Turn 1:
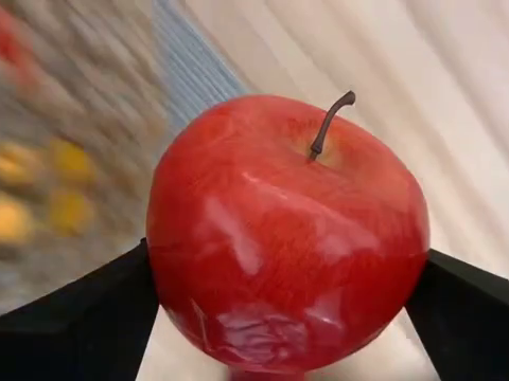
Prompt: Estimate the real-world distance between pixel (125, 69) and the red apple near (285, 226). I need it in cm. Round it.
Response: 20

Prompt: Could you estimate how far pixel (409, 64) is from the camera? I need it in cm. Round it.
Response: 19

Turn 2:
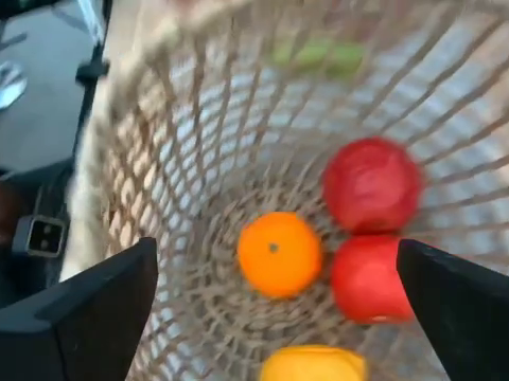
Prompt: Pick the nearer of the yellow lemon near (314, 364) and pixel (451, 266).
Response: pixel (451, 266)

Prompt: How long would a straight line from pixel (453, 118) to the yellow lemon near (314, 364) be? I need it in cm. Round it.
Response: 21

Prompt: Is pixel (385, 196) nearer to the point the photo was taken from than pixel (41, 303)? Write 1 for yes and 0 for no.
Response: 0

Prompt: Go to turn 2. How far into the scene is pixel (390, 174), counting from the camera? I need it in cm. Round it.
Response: 26

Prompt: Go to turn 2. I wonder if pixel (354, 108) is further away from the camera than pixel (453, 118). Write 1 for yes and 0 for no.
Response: 1

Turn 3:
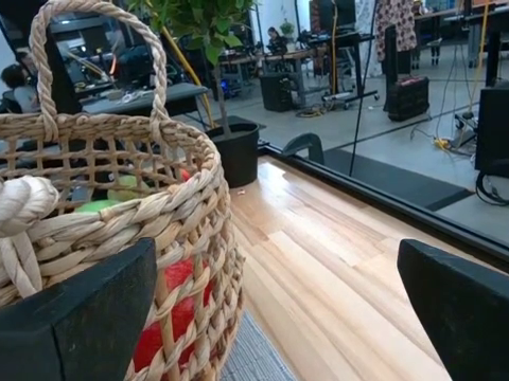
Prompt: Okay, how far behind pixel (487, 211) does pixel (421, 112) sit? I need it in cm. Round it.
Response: 238

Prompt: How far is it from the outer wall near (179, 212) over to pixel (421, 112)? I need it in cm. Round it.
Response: 499

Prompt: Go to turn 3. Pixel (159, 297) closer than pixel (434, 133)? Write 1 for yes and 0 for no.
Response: 1

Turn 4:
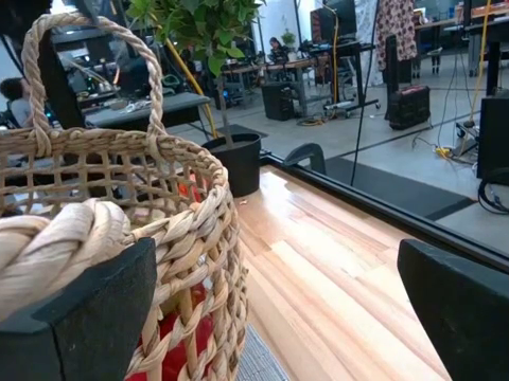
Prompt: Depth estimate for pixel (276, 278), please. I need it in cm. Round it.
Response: 39

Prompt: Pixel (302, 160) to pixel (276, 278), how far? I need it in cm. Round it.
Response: 41

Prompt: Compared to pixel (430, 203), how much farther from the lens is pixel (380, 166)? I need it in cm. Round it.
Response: 87

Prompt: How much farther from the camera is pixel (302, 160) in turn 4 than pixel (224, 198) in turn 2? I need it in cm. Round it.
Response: 38

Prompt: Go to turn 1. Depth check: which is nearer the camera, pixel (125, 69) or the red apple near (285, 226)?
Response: red apple near (285, 226)

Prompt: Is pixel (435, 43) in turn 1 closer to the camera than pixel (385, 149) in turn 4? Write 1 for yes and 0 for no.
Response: 1

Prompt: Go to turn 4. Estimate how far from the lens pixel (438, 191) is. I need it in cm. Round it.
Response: 261

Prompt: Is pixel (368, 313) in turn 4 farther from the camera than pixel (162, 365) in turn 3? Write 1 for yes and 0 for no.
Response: 1

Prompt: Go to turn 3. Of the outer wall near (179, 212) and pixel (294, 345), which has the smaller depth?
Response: outer wall near (179, 212)

